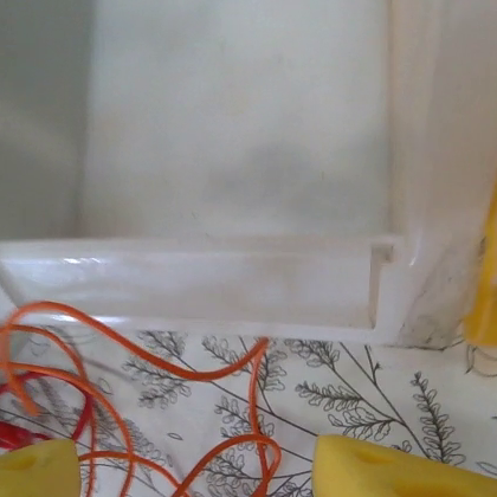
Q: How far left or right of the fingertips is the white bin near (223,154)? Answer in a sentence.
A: The left-right offset of the white bin near (223,154) with respect to the end effector is 0.4 inches right.
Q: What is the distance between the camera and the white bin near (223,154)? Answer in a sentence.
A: Seen from the camera, the white bin near (223,154) lies at a depth of 5.7 inches.
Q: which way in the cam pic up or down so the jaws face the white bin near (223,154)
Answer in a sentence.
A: The gripper, to aim squarely at the white bin near (223,154), must move in the image up.
